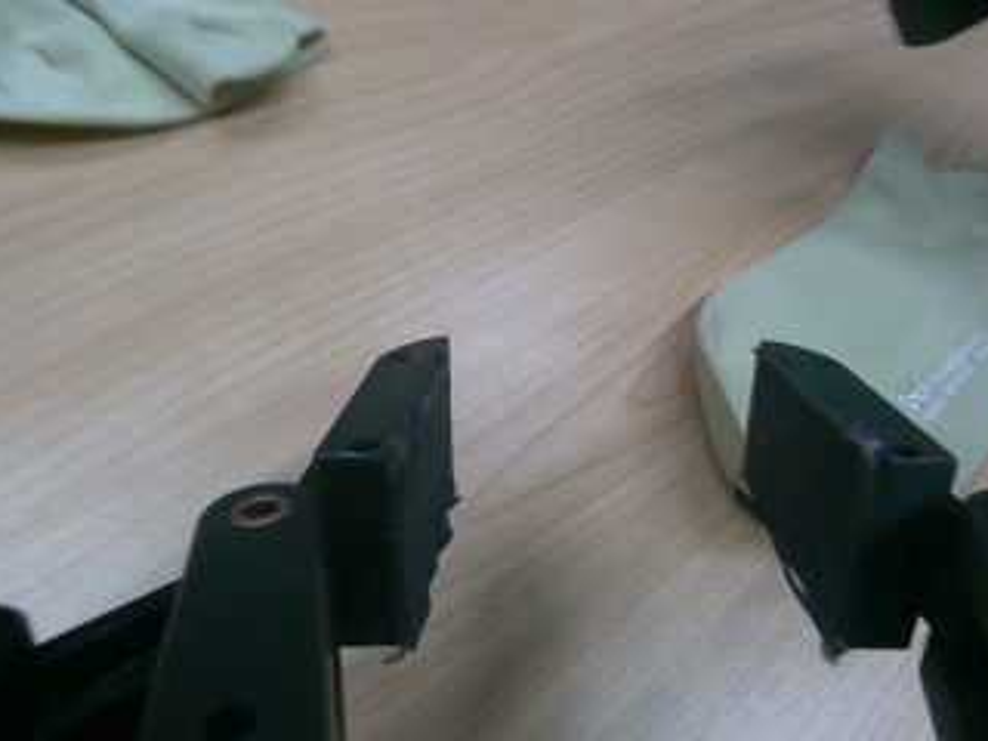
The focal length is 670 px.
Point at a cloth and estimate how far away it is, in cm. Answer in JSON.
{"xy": [933, 285], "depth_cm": 20.6}
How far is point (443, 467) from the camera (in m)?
0.096
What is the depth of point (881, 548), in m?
0.074
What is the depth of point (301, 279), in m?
0.161
